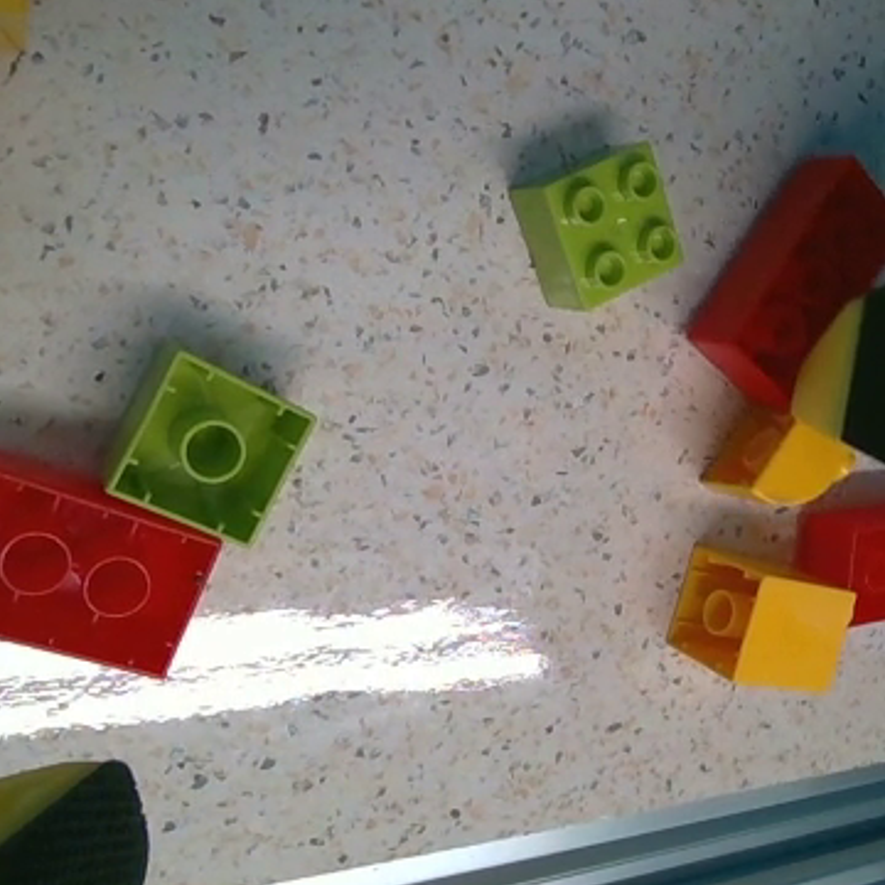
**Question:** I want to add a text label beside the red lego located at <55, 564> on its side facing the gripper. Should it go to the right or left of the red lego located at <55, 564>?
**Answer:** right

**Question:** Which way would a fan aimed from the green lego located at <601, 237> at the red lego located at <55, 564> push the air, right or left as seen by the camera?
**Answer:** left

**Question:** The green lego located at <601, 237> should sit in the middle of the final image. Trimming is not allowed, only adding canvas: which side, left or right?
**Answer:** right

